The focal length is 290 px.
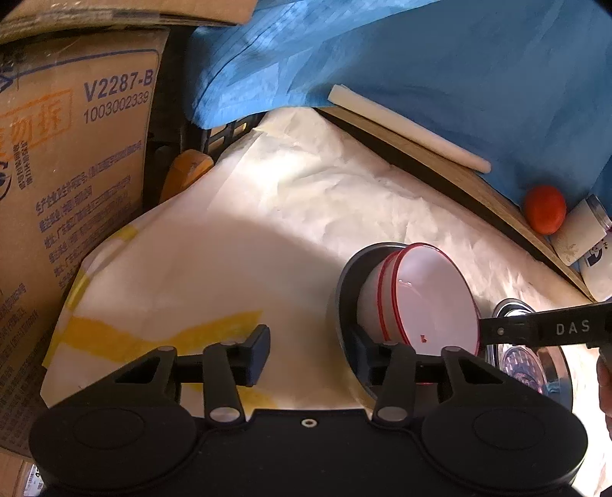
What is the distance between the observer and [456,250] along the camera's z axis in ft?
1.043

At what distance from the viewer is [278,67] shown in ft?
0.714

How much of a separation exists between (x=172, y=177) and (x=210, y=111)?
0.189 feet

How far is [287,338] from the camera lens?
0.561 ft

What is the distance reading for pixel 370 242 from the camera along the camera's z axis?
0.263 m

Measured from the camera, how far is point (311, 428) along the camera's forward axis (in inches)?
2.18

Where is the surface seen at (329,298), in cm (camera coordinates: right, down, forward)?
(1.5, 2.5, 20.6)

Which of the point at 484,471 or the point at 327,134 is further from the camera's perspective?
the point at 327,134

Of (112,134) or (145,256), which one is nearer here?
(112,134)

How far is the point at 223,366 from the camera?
8.3 cm

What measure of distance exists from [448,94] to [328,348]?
0.323m

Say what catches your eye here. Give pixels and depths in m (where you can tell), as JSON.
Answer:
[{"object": "carton", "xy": [57, 172]}, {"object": "orange fruit", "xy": [545, 209], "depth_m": 0.285}, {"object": "white bottle", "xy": [581, 233]}, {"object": "dark grey bowl", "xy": [346, 283], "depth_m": 0.161}]

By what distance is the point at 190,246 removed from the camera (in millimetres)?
162

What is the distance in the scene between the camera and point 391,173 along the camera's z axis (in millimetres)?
348

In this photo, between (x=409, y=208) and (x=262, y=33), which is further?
(x=409, y=208)

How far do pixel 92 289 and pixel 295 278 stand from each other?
0.441 feet

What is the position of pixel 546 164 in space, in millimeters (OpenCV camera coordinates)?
(330, -139, 278)

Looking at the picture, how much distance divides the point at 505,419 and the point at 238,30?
0.214 m
